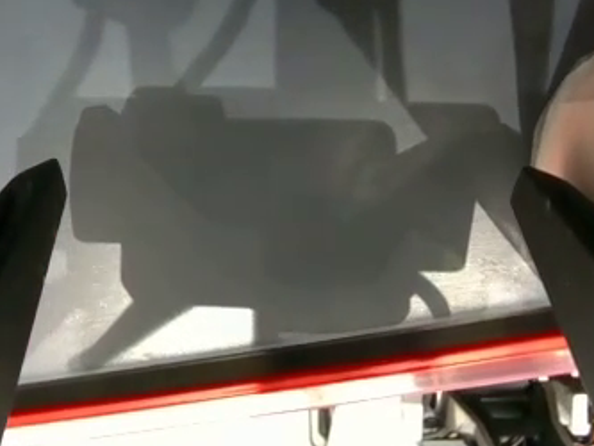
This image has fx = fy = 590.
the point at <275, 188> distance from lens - 15 cm
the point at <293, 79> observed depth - 14 cm
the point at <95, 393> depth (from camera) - 16 cm
